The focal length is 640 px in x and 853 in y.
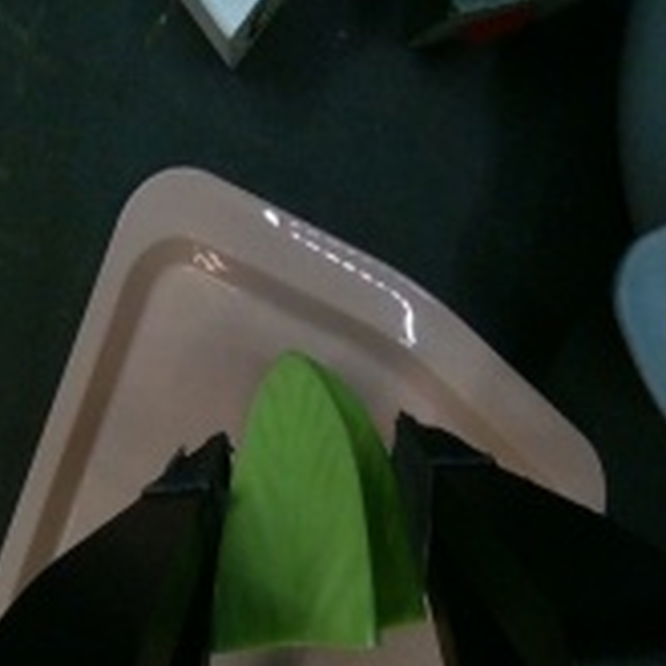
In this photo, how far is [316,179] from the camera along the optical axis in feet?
0.579

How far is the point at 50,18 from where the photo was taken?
0.533 feet

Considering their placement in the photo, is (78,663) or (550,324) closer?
(78,663)

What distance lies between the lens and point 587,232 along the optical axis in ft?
0.619

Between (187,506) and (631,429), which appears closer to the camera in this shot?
(187,506)

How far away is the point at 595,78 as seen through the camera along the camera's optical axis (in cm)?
18.4

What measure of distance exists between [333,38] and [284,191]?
0.108 feet

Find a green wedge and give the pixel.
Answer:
(312,534)

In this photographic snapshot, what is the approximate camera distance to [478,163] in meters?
0.182

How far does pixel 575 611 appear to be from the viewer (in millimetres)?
76

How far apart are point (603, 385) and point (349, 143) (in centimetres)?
9.4

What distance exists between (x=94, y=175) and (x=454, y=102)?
0.325 ft

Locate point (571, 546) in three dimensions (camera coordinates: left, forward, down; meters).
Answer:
(-0.033, 0.089, 0.022)

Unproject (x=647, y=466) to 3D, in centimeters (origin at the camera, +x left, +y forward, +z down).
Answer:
(-9.7, 20.2, 3.1)

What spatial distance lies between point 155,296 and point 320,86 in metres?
0.062

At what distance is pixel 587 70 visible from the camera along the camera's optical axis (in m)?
0.184

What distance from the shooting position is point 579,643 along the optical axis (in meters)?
0.073
